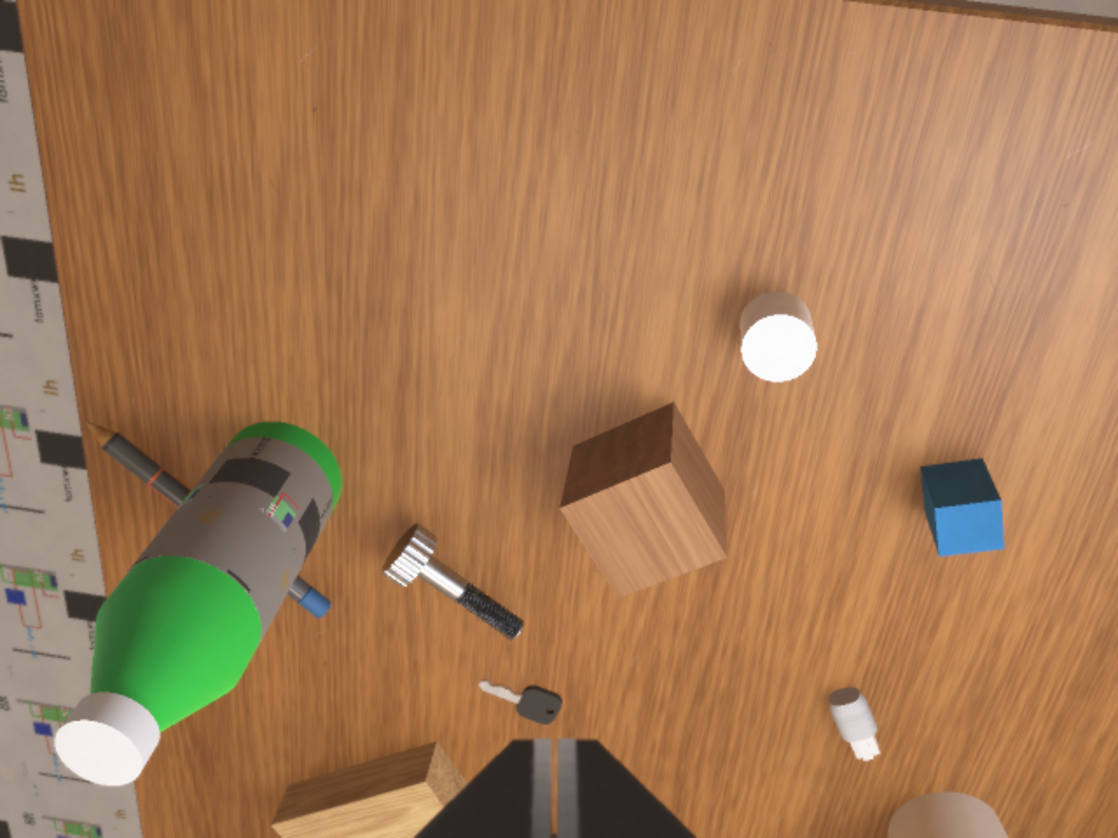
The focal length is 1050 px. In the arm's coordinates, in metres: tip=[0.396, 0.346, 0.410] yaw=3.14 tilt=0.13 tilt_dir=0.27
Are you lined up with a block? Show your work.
Block: pixel (645, 501)
Spot straight below the gripper: (654, 145)
Error right in the picture: about 0.003 m
Error up in the picture: about -0.132 m
Picture right, in the arm's axes = (cos(yaw), sin(yaw)) = (cos(3.14), sin(3.14)) = (-1.000, 0.002)
Picture up, in the arm's axes = (-sin(yaw), cos(yaw)) = (-0.002, -1.000)
Move = error right * picture right + error up * picture up = 0.003 * (-1.000, 0.002) + (-0.132) * (-0.002, -1.000) = (-0.003, 0.132) m
Goal = tip + move = (0.396, 0.346) + (-0.003, 0.132) = (0.393, 0.478) m
Length of the move = sqrt((-0.003)^2 + 0.132^2) = 0.132 m
Lined up (within 0.02 m)? 0.132 >= 0.02, so no
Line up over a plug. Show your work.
Plug: pixel (855, 721)
Spot straight below the gripper: (654, 145)
Error right in the picture: about 0.110 m
Error up in the picture: about -0.278 m
Picture right, in the arm's axes = (cos(yaw), sin(yaw)) = (cos(3.14), sin(3.14)) = (-1.000, 0.002)
Picture up, in the arm's axes = (-sin(yaw), cos(yaw)) = (-0.002, -1.000)
Move = error right * picture right + error up * picture up = 0.110 * (-1.000, 0.002) + (-0.278) * (-0.002, -1.000) = (-0.109, 0.278) m
Goal = tip + move = (0.396, 0.346) + (-0.109, 0.278) = (0.287, 0.624) m
Length of the move = sqrt((-0.109)^2 + 0.278^2) = 0.299 m
Already lined up (within 0.02 m)? 0.299 >= 0.02, so no
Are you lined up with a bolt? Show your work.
Bolt: pixel (420, 563)
Spot straight below the gripper: (654, 145)
Error right in the picture: about -0.100 m
Error up in the picture: about -0.190 m
Picture right, in the arm's axes = (cos(yaw), sin(yaw)) = (cos(3.14), sin(3.14)) = (-1.000, 0.002)
Picture up, in the arm's axes = (-sin(yaw), cos(yaw)) = (-0.002, -1.000)
Move = error right * picture right + error up * picture up = -0.100 * (-1.000, 0.002) + (-0.190) * (-0.002, -1.000) = (0.100, 0.190) m
Goal = tip + move = (0.396, 0.346) + (0.100, 0.190) = (0.496, 0.536) m
Length of the move = sqrt(0.100^2 + 0.190^2) = 0.215 m
Lined up (within 0.02 m)? 0.215 >= 0.02, so no
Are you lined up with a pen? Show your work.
Pen: pixel (177, 491)
Spot straight below the gripper: (654, 145)
Error right in the picture: about -0.222 m
Error up in the picture: about -0.171 m
Picture right, in the arm's axes = (cos(yaw), sin(yaw)) = (cos(3.14), sin(3.14)) = (-1.000, 0.002)
Picture up, in the arm's axes = (-sin(yaw), cos(yaw)) = (-0.002, -1.000)
Move = error right * picture right + error up * picture up = -0.222 * (-1.000, 0.002) + (-0.171) * (-0.002, -1.000) = (0.222, 0.171) m
Goal = tip + move = (0.396, 0.346) + (0.222, 0.171) = (0.618, 0.517) m
Length of the move = sqrt(0.222^2 + 0.171^2) = 0.280 m
Lined up (within 0.02 m)? 0.280 >= 0.02, so no
